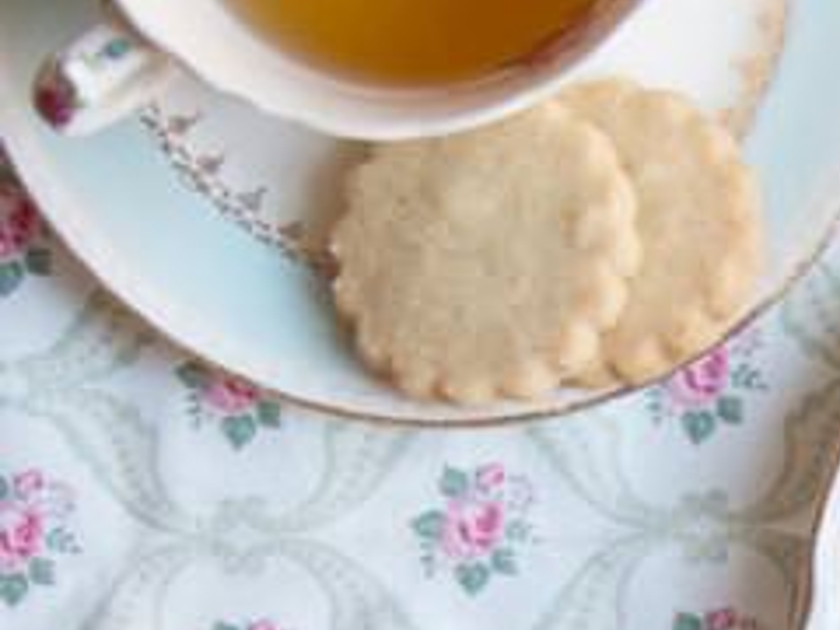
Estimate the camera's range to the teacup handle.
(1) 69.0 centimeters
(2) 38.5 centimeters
1
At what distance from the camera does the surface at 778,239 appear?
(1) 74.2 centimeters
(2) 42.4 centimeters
1
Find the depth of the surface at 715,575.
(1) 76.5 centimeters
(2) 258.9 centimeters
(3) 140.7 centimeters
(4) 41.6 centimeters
1
